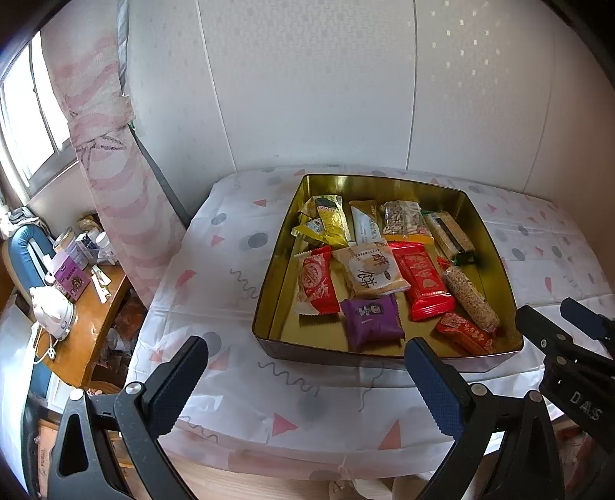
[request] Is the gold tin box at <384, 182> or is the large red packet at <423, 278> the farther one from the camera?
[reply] The gold tin box.
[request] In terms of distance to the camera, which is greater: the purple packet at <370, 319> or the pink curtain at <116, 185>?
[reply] The pink curtain.
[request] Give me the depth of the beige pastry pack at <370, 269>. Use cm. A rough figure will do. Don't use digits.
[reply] Twenty-six centimetres.
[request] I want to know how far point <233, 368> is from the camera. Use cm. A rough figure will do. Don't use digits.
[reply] Twenty-three centimetres.
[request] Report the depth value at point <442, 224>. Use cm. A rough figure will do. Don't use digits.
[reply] Thirty-two centimetres.
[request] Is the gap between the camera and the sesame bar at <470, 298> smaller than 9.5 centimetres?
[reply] Nope.
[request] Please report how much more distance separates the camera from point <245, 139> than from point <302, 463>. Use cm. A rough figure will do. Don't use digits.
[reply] Thirty centimetres.
